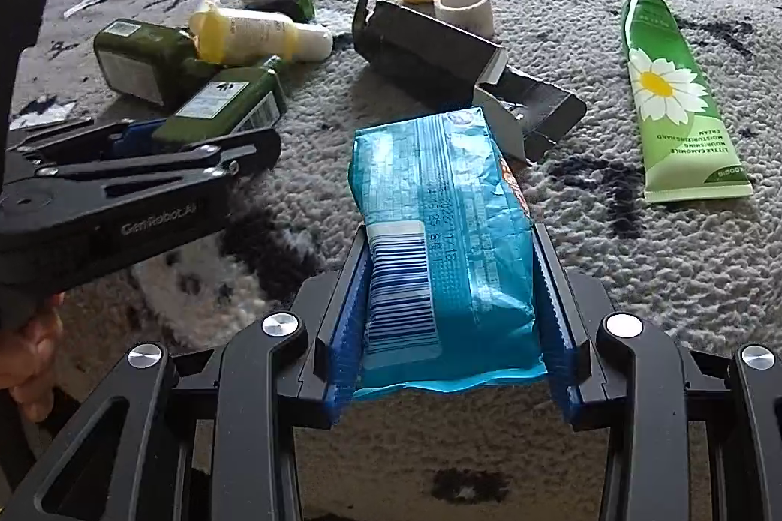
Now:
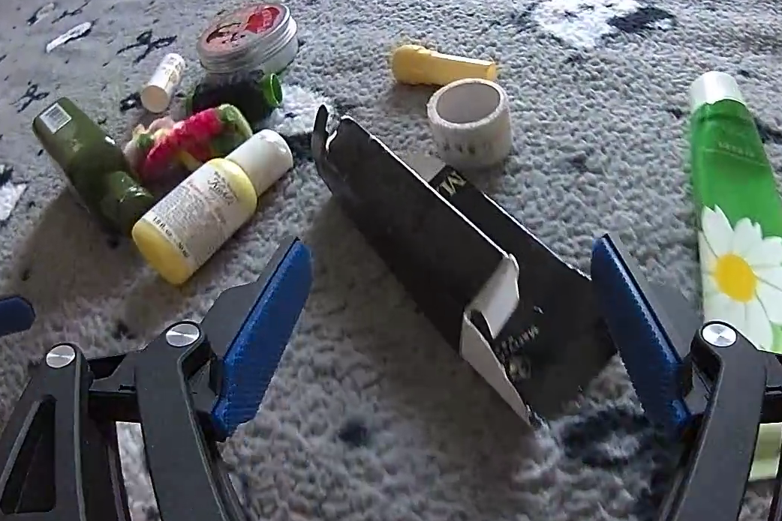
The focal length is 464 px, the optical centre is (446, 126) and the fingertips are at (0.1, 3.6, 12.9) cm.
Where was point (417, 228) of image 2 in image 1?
[438, 47]
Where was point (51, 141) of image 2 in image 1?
[124, 42]
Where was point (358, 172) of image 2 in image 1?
[393, 29]
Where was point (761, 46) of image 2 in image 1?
out of view
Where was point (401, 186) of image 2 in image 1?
[425, 29]
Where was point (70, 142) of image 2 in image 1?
[149, 37]
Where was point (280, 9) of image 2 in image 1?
out of view
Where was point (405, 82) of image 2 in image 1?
[410, 1]
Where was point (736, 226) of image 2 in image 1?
[654, 60]
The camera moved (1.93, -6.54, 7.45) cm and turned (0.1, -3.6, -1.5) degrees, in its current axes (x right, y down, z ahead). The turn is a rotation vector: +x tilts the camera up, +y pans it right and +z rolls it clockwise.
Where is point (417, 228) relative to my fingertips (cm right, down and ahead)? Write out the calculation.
Same point in image 1: (438, 47)
Lens distortion: small
Without the rotation = (438, 47) rotated by (-0.1, 3.6, 1.5) degrees = (469, 48)
Shift in y = 48 - 228 = -180 px
Pixels from centre = 48 - 126 = -78 px
Depth = (focal length × move down - pixels from centre × move ahead) / shift = (464 × (-6.54) - (-78) × 7.45) / (-180) = (-3034.56 - (-581.1)) / (-180) = -2453.46 / (-180) = 13.6 cm
Right of the camera = (x - centre x) × depth / focal length = (417 - 446) × 13.6 / 464 = -0.8 cm
Down from the camera = (y - centre y) × depth / focal length = (228 - 126) × 13.6 / 464 = 3.0 cm
Offset = (right, down, depth) - fingertips = (-0.8, 3.0, 13.6) - (0.1, 3.6, 12.9) = (-0.9, -0.6, 0.7) cm
Is that point where the fingertips would close? maybe
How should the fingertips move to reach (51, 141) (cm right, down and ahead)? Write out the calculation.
Same point in image 1: (124, 42)
Lens distortion: too large to triangulate
Depth ≈ 16.8 cm
Right of the camera ≈ -19.7 cm
Down from the camera ≈ 0.7 cm
Offset = (right, down, depth) - fingertips = (-19.7, 0.7, 16.8) - (0.1, 3.6, 12.9) = (-19.8, -2.9, 3.9) cm
Is that point where the fingertips would close? no
